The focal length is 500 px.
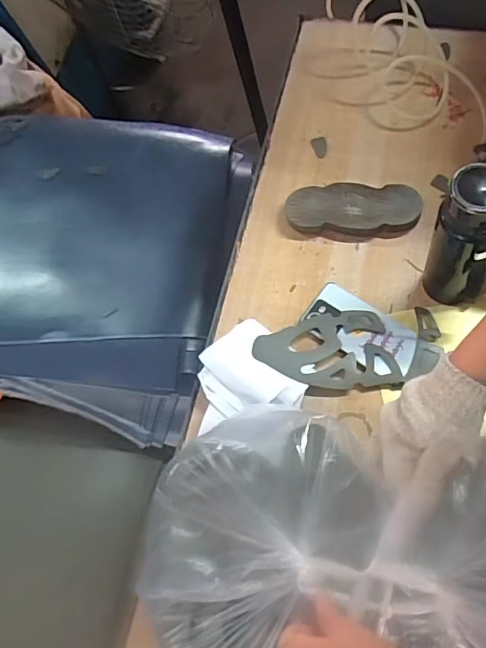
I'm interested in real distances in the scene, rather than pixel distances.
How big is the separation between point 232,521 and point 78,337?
2.101 feet

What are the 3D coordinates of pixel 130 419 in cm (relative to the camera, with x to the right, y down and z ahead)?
(-21.1, 19.6, 108.4)

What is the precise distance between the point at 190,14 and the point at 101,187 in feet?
1.756

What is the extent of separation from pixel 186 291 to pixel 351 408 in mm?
482

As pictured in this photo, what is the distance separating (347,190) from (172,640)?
607mm

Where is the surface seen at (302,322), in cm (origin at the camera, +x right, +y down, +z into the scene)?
(9.1, -0.3, 69.2)

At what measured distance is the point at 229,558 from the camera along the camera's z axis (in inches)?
18.28

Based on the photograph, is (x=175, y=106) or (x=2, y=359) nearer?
(x=2, y=359)

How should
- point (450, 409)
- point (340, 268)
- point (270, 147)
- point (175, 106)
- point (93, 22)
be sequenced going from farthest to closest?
point (175, 106) > point (93, 22) > point (270, 147) > point (340, 268) > point (450, 409)

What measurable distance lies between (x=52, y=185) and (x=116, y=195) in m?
0.139

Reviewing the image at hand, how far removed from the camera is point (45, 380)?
105.2 cm

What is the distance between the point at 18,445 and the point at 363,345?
0.806 meters

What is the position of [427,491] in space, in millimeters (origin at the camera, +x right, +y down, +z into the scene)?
(153, 136, 381)

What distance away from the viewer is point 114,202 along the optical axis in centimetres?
113.3

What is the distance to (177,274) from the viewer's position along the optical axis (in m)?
1.029

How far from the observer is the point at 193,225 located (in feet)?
3.477

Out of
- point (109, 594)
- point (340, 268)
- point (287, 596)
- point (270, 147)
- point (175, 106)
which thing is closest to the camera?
point (287, 596)

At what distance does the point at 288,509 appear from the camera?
469 mm

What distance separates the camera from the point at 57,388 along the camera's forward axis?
1.102m

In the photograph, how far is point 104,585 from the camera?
1023 millimetres

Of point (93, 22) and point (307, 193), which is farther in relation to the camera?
point (93, 22)

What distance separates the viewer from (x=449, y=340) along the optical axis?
25.63 inches

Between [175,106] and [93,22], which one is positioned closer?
[93,22]
